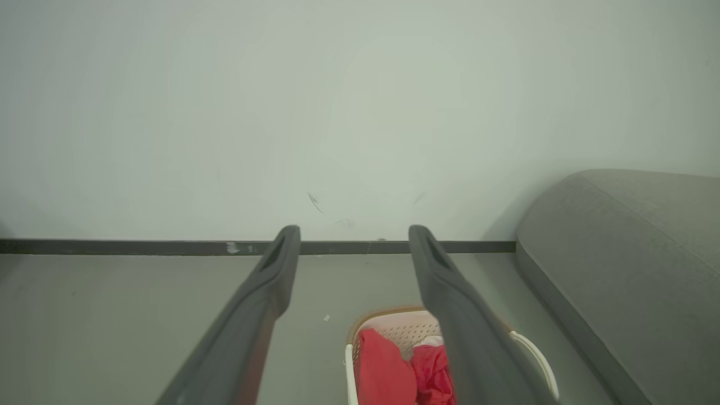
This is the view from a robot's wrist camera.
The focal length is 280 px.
Out of the surface at 361,162 and the surface at 291,373, which is closer in?
The surface at 291,373
I'm checking: the surface at 604,38 further than 0.9 meters from the camera? Write 1 for yes and 0 for no.
0
Give the depth of the surface at 103,126 relative to the camera. Report lengths in metres.
0.47 meters
Depth to the surface at 384,91, please. Report lengths in metres.
0.51 meters
From where this photo was taken, how far away is the surface at 653,386? Report lengths in metres.
0.40 meters
